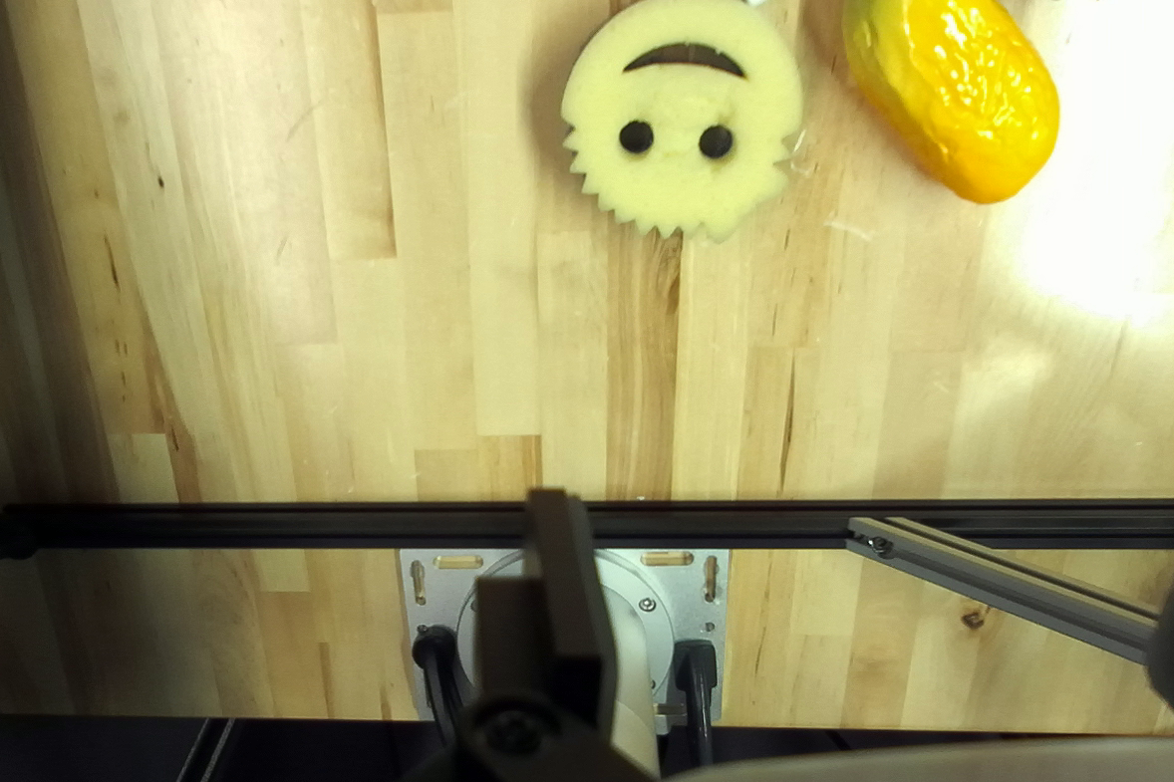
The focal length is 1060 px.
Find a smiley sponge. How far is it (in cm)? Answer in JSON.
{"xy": [682, 109], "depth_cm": 45.8}
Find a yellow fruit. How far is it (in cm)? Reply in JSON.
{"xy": [948, 68], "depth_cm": 42.8}
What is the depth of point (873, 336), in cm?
52.9
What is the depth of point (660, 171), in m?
0.469
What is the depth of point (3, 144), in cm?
53.2
